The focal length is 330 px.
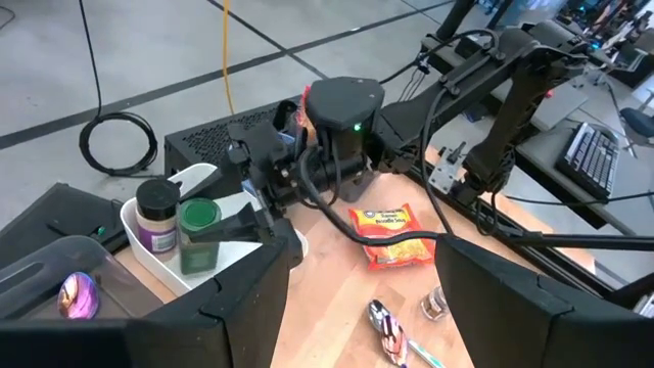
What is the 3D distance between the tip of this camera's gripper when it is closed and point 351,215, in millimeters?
463

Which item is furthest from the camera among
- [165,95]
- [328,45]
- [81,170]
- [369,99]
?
[328,45]

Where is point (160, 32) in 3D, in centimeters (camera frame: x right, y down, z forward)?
(-123.4, -113.8, 240.1)

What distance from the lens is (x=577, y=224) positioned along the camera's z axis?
892 millimetres

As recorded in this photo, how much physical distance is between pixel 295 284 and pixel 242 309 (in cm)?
42.6

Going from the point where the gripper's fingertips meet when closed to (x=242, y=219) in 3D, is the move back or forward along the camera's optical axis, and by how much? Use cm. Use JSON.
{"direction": "forward", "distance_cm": 22.8}

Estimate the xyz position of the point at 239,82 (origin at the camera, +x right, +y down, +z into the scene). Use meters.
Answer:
(-0.631, -0.740, 2.318)

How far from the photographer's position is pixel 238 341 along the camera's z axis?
0.065m

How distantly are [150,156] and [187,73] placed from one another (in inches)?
36.09

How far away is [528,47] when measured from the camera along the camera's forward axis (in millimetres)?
374

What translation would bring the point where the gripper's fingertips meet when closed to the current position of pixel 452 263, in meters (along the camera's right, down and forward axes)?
(0.025, 0.002, -0.016)

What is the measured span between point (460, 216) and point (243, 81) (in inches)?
79.75

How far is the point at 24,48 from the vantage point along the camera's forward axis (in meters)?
1.804

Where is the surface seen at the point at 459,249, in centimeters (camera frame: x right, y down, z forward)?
(3.6, 1.7, 9.0)

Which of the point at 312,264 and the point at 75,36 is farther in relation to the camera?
the point at 75,36

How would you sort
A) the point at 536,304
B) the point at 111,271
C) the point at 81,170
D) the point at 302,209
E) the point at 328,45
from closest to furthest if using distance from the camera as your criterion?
the point at 536,304, the point at 111,271, the point at 302,209, the point at 81,170, the point at 328,45

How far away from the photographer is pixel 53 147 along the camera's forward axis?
146.5 centimetres

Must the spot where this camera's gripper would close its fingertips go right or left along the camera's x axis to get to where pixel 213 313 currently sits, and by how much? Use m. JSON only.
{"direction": "left", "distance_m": 0.031}

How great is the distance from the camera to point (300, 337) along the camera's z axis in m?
0.428

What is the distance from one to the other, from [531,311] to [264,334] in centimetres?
5.8

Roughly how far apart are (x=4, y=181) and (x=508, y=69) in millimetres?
1744

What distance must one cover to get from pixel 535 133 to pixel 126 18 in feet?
8.850

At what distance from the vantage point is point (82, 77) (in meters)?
1.819

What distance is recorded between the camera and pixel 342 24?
3792 mm

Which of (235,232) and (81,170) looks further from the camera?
(81,170)

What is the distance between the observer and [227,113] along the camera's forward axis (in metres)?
2.039

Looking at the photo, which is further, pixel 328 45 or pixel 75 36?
pixel 328 45
